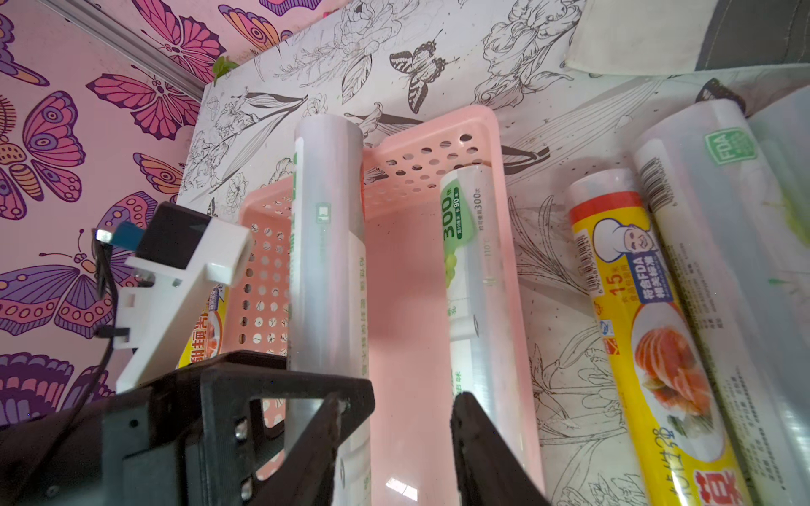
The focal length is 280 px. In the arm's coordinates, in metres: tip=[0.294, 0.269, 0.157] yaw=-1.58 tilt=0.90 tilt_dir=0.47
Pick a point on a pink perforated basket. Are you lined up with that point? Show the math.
Pink perforated basket: pixel (454, 141)
Going straight down, the gripper lands at: (478, 380)
Error right in the picture: about 0.001 m
Error up in the picture: about 0.148 m
Picture right, in the arm's axes = (cos(yaw), sin(yaw)) = (cos(-1.58), sin(-1.58)) = (-0.009, -1.000)
Picture up, in the arm's axes = (-sin(yaw), cos(yaw)) = (1.000, -0.009)
Move = error right * picture right + error up * picture up = 0.001 * (-0.009, -1.000) + 0.148 * (1.000, -0.009) = (0.148, -0.002) m
Goal = tip + move = (0.294, 0.269) + (0.148, -0.002) = (0.442, 0.267) m
Distance to move = sqrt(0.148^2 + (-0.002)^2) = 0.148 m
Lined up (within 0.02 m)? 0.148 >= 0.02, so no
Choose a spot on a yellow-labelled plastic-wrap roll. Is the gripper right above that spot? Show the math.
Yellow-labelled plastic-wrap roll: pixel (690, 468)
Going straight down, the gripper lands at: (478, 380)
Error right in the picture: about 0.094 m
Error up in the picture: about -0.030 m
Picture right, in the arm's axes = (cos(yaw), sin(yaw)) = (cos(-1.58), sin(-1.58)) = (-0.009, -1.000)
Picture up, in the arm's axes = (-sin(yaw), cos(yaw)) = (1.000, -0.009)
Move = error right * picture right + error up * picture up = 0.094 * (-0.009, -1.000) + (-0.030) * (1.000, -0.009) = (-0.031, -0.094) m
Goal = tip + move = (0.294, 0.269) + (-0.031, -0.094) = (0.263, 0.175) m
Distance to move = sqrt((-0.031)^2 + (-0.094)^2) = 0.099 m
Lined up (within 0.02 m)? 0.099 >= 0.02, so no
